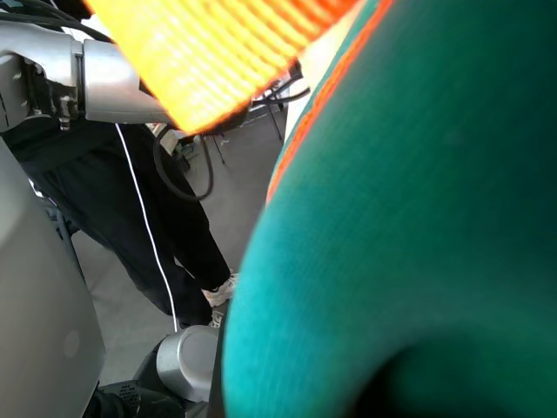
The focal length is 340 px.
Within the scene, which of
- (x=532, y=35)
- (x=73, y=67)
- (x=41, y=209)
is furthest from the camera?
(x=73, y=67)

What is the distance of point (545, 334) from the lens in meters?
0.053

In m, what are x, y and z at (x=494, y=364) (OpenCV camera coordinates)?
(0.037, 0.026, 0.057)

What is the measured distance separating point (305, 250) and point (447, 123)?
28mm

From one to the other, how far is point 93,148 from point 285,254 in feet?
2.927

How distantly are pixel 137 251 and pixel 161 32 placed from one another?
0.899 metres

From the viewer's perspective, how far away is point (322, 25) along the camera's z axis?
0.079 m

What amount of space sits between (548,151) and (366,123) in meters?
0.025

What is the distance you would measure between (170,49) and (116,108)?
268 millimetres

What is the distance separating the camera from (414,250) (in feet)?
0.171

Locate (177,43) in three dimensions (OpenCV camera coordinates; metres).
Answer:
(-0.023, -0.040, 0.083)

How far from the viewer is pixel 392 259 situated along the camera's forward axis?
53 mm

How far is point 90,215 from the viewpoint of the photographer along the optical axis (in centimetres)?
85.2

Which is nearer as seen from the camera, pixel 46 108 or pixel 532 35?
pixel 532 35

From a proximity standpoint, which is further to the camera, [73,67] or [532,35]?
[73,67]

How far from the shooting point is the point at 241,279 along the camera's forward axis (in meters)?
0.062

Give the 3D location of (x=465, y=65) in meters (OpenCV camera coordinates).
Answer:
(0.026, -0.020, 0.047)

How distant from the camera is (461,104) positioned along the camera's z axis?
48 millimetres

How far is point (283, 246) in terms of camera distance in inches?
2.23

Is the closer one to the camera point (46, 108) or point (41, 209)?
point (41, 209)

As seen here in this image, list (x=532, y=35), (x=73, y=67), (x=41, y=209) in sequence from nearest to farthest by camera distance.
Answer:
1. (x=532, y=35)
2. (x=41, y=209)
3. (x=73, y=67)

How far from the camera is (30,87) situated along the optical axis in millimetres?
280
